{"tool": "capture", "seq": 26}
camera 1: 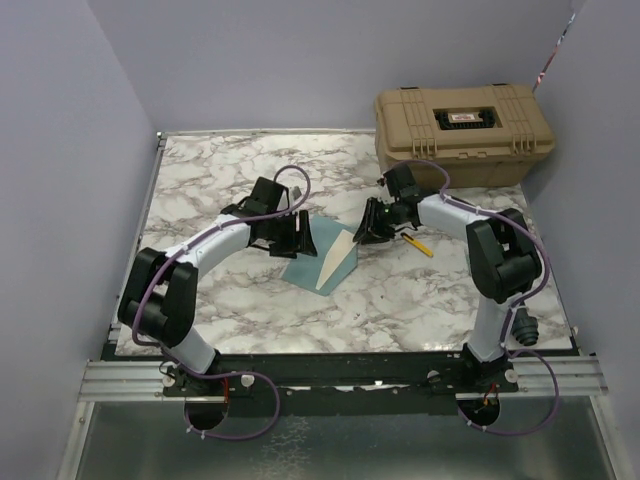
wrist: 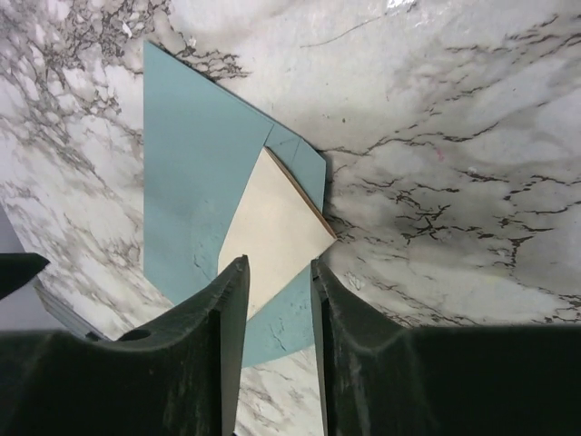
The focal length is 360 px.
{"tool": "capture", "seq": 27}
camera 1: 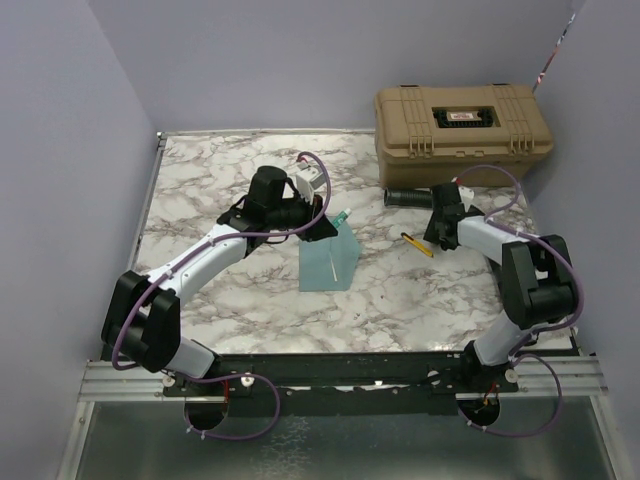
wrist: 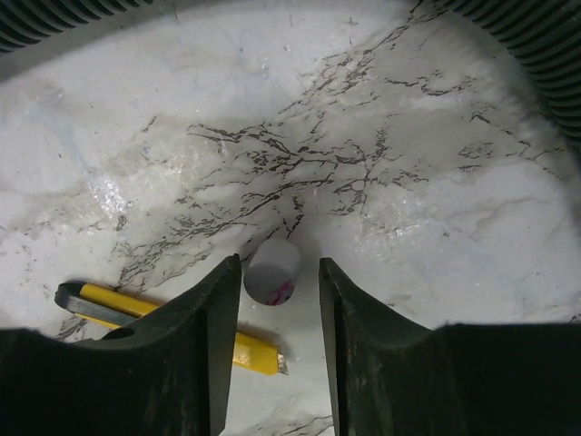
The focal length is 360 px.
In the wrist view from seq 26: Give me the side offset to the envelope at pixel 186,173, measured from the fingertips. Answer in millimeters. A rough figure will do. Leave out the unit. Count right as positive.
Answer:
-63
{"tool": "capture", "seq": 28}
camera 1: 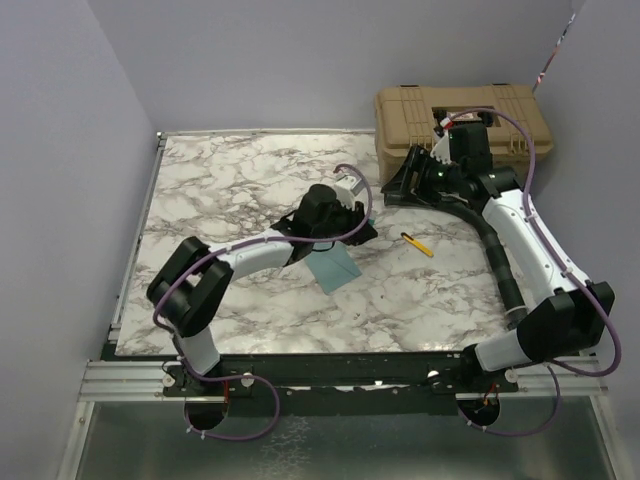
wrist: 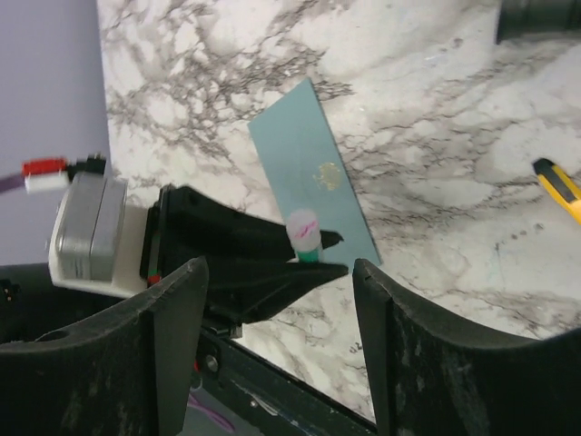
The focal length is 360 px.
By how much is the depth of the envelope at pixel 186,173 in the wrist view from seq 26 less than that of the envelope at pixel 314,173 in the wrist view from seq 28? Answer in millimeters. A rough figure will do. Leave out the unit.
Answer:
182
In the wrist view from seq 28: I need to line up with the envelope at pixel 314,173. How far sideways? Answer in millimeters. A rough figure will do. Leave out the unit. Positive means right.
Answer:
32
